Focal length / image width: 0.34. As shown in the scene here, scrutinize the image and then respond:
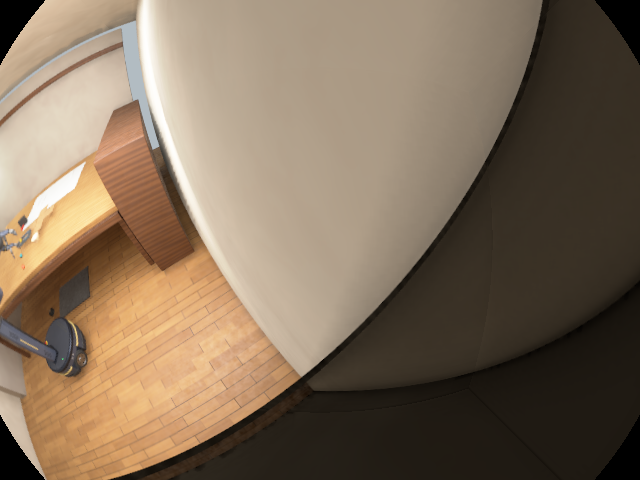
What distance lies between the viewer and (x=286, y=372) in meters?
1.297

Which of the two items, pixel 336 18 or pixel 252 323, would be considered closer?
pixel 336 18

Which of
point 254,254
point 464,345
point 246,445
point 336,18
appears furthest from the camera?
point 246,445

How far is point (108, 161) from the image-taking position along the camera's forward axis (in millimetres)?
814

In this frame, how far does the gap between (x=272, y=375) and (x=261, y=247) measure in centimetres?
134.1

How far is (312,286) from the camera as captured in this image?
0.234m

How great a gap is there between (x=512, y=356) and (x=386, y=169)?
0.122m

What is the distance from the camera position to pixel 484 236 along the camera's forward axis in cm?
7.0

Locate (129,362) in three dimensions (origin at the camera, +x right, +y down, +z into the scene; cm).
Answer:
(-151.3, 97.3, 107.9)

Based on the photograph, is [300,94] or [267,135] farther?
[267,135]

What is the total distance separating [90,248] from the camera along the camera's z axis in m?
1.625

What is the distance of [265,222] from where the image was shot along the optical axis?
0.248 m

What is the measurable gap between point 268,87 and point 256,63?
0.080 feet

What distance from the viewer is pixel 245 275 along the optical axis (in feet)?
1.976

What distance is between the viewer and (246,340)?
1406 millimetres

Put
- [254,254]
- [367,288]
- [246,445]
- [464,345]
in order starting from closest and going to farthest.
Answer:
1. [464,345]
2. [367,288]
3. [254,254]
4. [246,445]

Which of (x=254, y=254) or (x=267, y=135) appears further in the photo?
(x=254, y=254)

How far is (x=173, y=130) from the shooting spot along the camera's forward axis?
570mm

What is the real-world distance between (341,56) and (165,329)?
6.321 ft

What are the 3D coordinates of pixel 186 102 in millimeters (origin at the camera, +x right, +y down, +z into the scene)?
(-248, -255, 299)

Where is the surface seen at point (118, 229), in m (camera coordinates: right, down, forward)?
(-2.428, -0.126, 1.858)

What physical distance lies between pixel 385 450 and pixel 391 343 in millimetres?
91

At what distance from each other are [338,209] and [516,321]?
0.390ft
